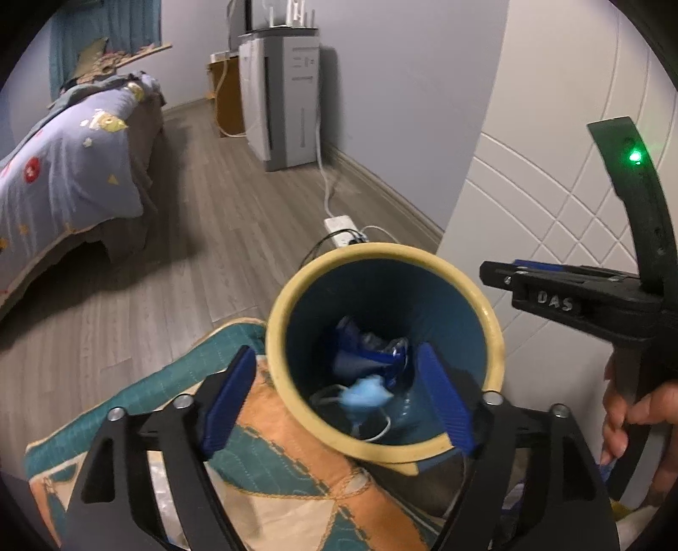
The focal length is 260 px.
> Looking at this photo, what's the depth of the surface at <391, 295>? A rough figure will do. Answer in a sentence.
Its depth is about 38 centimeters.
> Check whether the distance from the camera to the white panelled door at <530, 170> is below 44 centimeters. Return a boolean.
True
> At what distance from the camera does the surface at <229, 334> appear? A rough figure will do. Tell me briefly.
Looks like 27 centimeters.
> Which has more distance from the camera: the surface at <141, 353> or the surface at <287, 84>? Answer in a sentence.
The surface at <287, 84> is farther.
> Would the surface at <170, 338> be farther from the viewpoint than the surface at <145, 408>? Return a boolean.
True
